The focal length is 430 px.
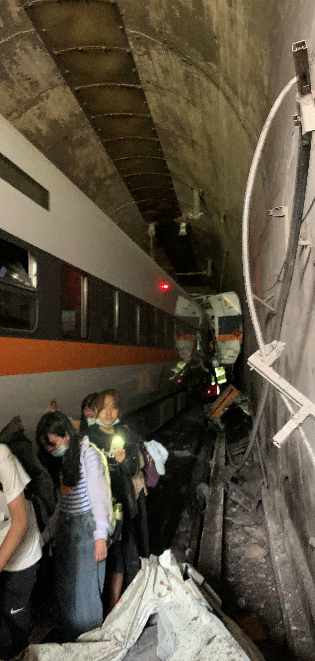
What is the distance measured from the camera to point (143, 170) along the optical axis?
9.18 meters

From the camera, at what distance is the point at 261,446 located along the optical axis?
6.45m

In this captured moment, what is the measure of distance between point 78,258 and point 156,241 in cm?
1025

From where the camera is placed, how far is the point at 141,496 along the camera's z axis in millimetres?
3273

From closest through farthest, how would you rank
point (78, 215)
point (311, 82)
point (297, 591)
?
point (311, 82)
point (297, 591)
point (78, 215)

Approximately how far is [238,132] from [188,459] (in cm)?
538

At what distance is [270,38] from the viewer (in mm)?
3254

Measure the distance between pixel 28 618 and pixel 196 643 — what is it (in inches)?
38.1

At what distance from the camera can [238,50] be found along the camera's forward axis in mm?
3979

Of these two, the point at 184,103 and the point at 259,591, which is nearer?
the point at 259,591

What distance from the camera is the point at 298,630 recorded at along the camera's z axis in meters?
2.91

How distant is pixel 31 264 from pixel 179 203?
820 cm

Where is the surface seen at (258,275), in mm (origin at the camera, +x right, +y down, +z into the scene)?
(1304, -718, 5512)

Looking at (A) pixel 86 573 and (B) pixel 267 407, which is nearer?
(A) pixel 86 573

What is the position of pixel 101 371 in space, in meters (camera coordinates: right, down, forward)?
(-0.61, 0.45, 4.66)

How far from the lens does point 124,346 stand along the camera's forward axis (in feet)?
18.6

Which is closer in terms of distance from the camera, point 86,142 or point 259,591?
point 259,591

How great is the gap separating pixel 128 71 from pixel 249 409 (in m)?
6.83

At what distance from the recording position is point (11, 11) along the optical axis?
4.98 m

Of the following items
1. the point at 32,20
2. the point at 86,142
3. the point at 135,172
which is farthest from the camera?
the point at 135,172

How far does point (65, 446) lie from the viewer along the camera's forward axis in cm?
262

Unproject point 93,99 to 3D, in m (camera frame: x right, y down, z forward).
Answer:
(-1.02, -3.70, 6.81)

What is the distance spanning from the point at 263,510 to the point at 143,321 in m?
3.22
